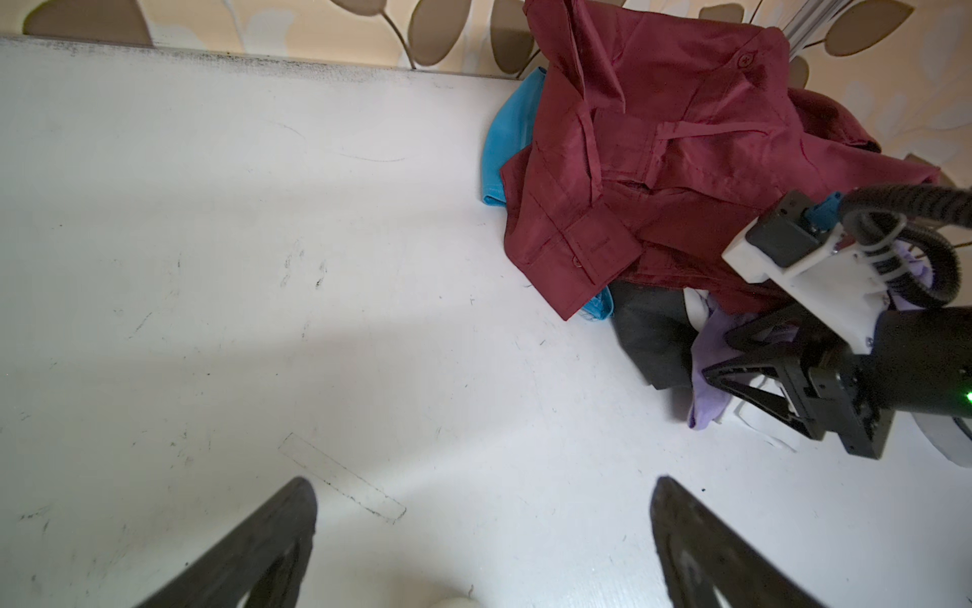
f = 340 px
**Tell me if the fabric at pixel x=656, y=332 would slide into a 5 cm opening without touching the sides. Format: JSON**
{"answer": false}

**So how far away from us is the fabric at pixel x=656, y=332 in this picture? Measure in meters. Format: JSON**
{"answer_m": 0.320}

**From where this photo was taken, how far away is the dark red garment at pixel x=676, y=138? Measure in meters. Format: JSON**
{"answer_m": 0.314}

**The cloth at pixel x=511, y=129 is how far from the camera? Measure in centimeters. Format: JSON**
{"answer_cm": 38.4}

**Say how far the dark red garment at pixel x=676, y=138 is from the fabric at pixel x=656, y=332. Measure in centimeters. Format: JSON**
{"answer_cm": 17.0}

